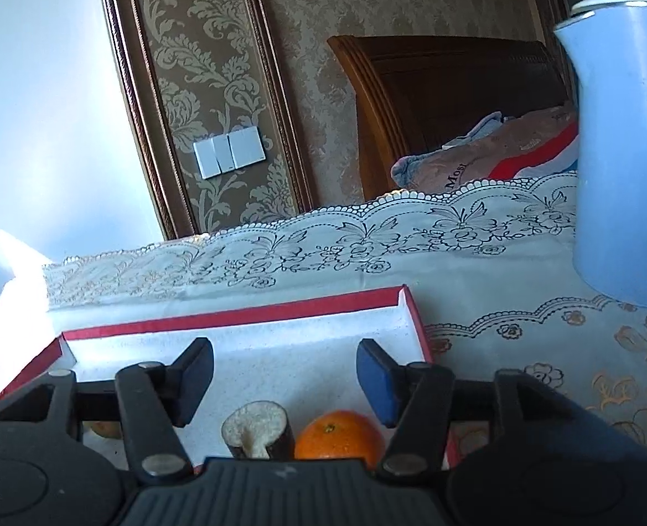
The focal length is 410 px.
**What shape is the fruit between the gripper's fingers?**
Round

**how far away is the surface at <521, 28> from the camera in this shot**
187.8 centimeters

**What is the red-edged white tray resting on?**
An embroidered white cloth

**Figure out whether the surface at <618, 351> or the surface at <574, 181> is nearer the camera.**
the surface at <618, 351>

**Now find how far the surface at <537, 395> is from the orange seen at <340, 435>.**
12.1 centimeters

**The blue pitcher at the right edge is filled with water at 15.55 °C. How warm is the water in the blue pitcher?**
The water in the blue pitcher is at 15.55 °C.

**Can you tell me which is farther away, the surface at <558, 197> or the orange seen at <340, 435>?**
the surface at <558, 197>

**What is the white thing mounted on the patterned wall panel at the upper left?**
A set of light switches

